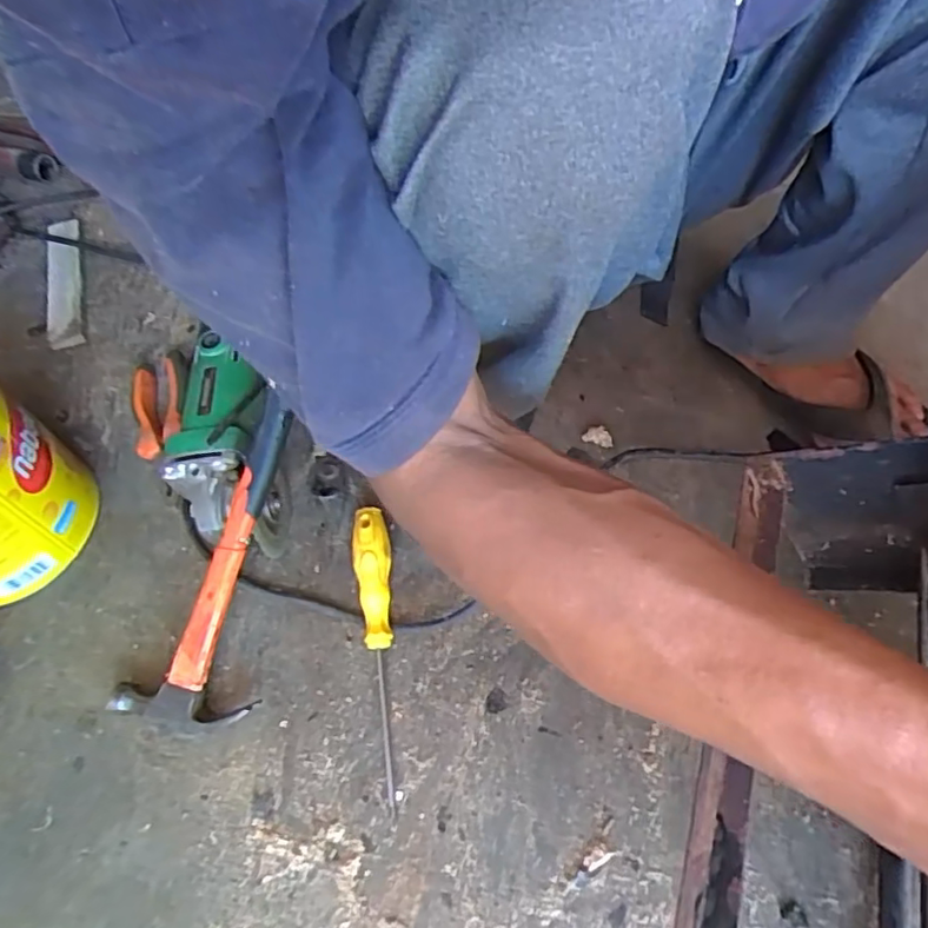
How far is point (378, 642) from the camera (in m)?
0.47
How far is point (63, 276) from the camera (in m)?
0.75
